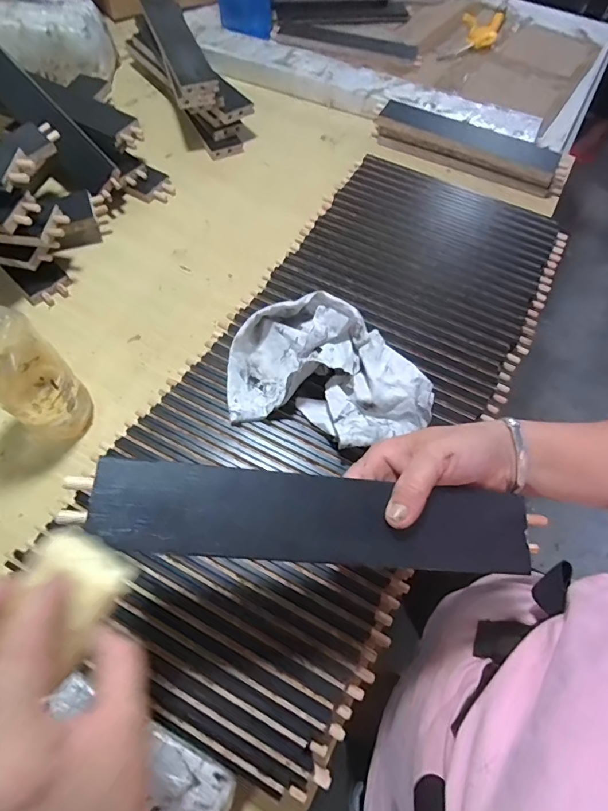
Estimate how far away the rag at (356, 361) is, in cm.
45.8
